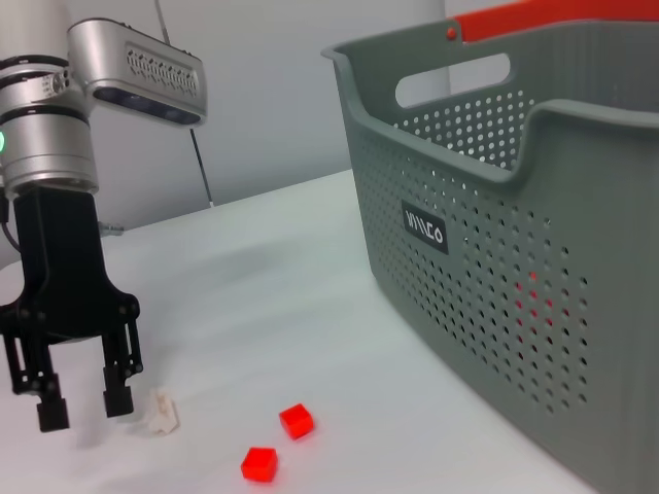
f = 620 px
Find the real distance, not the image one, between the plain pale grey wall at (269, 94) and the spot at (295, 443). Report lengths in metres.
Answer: 0.54m
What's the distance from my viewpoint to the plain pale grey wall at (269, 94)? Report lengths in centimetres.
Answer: 81cm
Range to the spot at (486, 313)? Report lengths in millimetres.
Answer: 341mm
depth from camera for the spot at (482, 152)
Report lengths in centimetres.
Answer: 57cm
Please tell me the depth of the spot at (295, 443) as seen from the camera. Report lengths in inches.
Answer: 15in
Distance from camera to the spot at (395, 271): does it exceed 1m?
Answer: no
